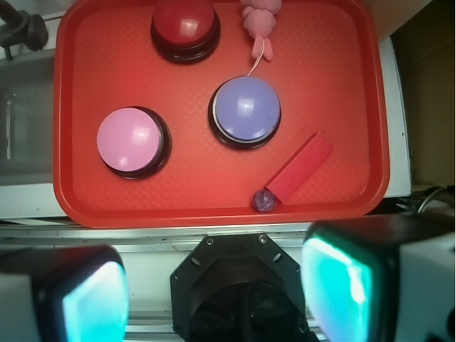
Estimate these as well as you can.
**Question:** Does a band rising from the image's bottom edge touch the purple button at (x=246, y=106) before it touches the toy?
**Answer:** yes

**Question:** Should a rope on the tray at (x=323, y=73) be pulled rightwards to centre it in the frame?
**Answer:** no

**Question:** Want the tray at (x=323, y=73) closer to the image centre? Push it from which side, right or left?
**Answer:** right

